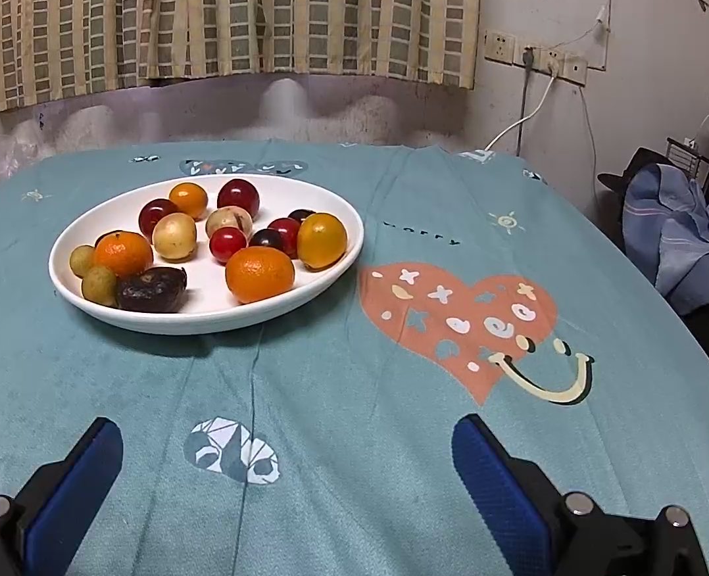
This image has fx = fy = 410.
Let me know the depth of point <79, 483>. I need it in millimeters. About 68 mm from the camera.
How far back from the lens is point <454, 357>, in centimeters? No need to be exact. Close to 24 cm.
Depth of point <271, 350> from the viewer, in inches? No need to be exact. About 9 in from the camera.
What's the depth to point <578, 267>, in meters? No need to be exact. Roughly 0.35 m.
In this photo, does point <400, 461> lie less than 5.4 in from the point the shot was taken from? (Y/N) N
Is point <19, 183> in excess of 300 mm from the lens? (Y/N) Y
